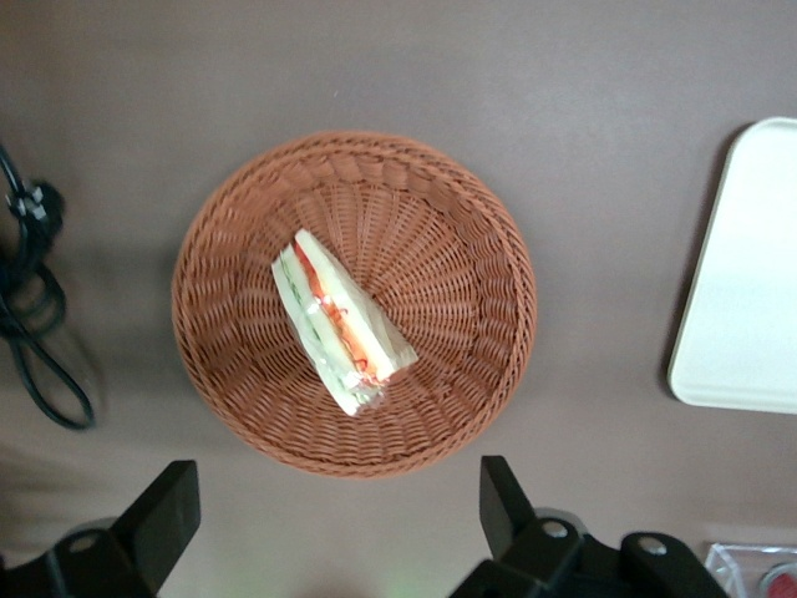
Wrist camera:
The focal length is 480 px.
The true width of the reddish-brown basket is 0.290 m.
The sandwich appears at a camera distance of 0.348 m.
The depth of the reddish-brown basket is 0.376 m.
